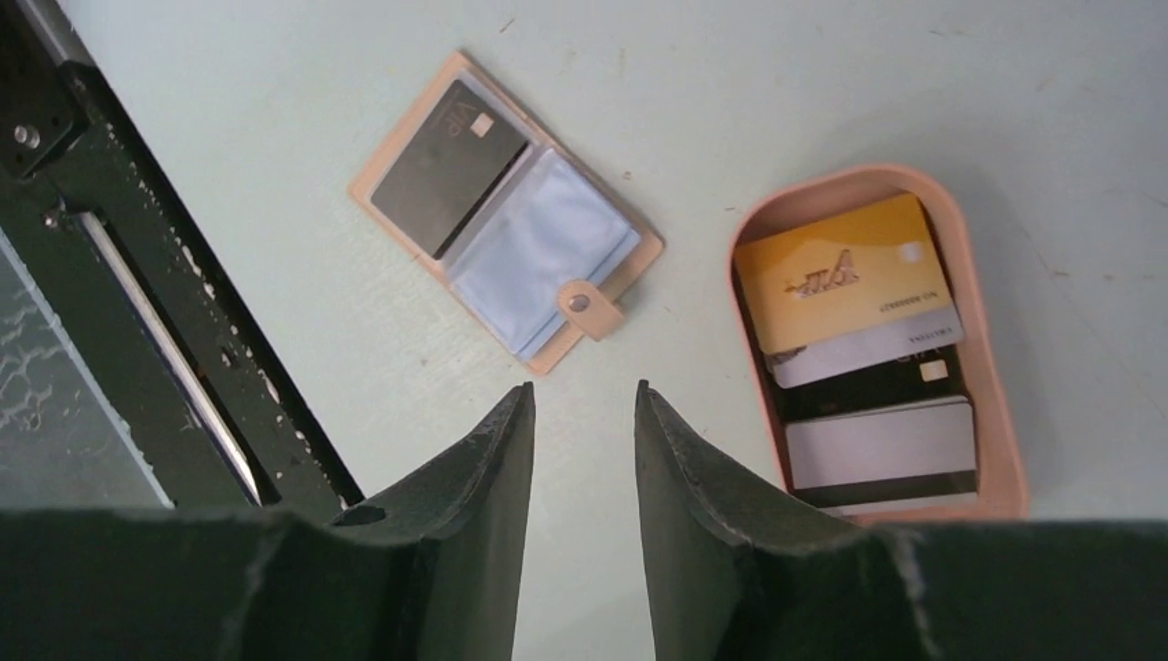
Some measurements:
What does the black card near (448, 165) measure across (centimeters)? Something like 5.4 centimeters.
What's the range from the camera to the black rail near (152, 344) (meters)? The depth is 0.394 meters.
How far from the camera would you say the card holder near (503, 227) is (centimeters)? Approximately 32.7 centimeters.
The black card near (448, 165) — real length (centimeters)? Roughly 8.4 centimeters at its longest.
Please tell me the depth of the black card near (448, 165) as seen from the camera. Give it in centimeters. Roughly 32.7 centimeters.
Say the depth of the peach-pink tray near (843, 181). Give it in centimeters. Somewhere near 26.0 centimeters.
